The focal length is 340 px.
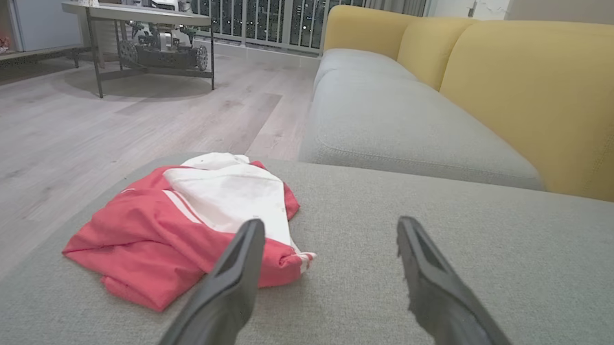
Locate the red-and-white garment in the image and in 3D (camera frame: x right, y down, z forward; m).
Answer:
[163,239], at (-0.116, 0.054, 0.276)

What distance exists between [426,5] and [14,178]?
11.622ft

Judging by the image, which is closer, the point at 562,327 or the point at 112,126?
the point at 562,327

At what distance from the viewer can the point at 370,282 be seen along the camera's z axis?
0.949ft

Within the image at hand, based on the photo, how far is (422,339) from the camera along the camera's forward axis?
0.794 feet

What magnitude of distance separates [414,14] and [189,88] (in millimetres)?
2461

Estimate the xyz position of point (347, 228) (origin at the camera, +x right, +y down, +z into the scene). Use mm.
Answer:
(45, 61, 360)

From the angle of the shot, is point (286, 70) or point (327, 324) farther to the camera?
point (286, 70)

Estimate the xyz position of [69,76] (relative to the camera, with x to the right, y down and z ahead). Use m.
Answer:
(-1.548, -0.625, 2.297)

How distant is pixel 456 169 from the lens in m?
0.71

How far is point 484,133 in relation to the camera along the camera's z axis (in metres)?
0.93

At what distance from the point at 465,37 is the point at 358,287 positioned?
1.54 metres

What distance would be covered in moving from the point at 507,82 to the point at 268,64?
308.6 centimetres

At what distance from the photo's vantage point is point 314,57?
12.917 ft

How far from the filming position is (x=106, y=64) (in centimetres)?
263.1

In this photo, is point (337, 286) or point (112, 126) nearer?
point (337, 286)

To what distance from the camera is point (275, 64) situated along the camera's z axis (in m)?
3.84

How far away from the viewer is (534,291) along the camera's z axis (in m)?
0.29
